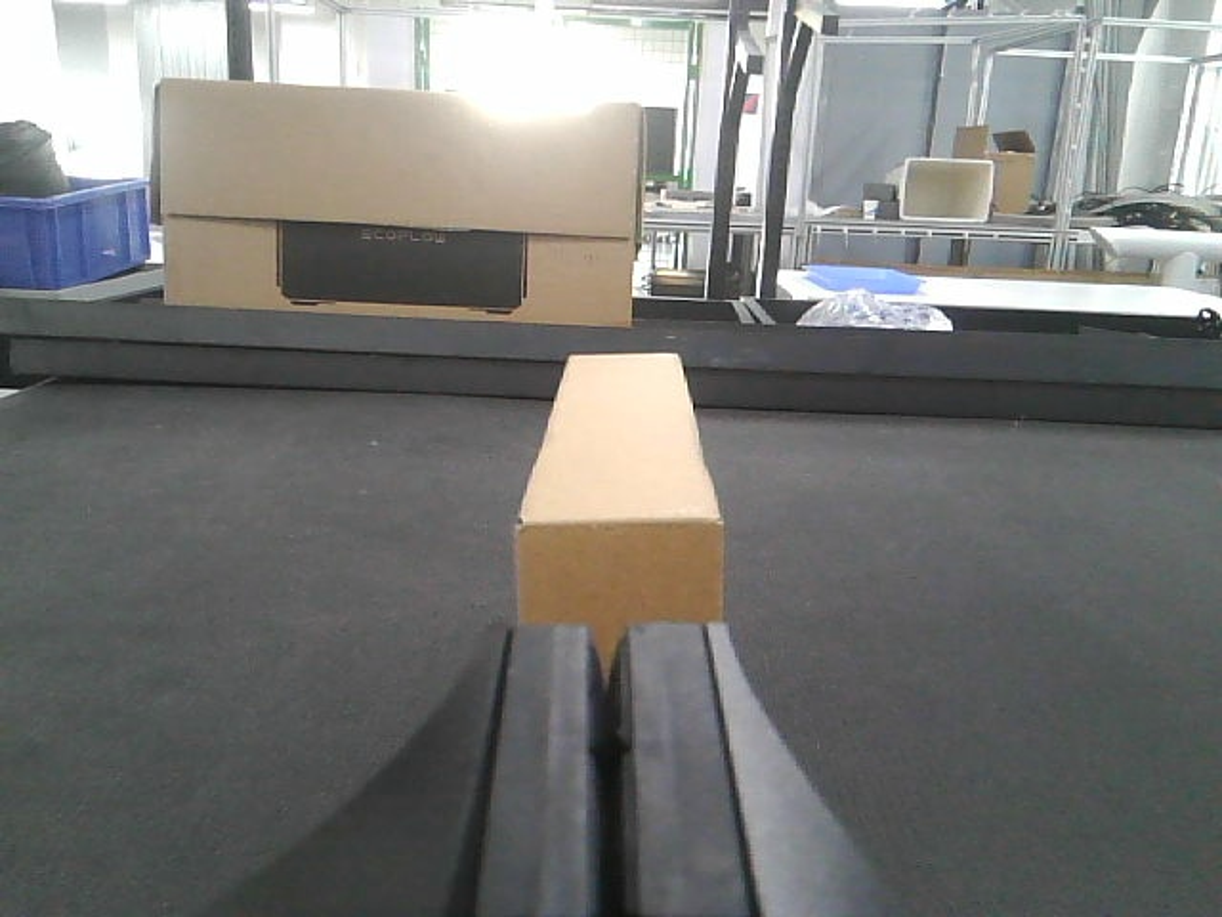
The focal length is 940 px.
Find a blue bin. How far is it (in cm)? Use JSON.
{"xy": [86, 234], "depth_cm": 184.8}
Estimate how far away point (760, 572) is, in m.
0.58
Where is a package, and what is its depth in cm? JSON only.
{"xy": [621, 539], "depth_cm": 25.1}
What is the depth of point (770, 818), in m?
0.08
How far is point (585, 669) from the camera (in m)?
0.10
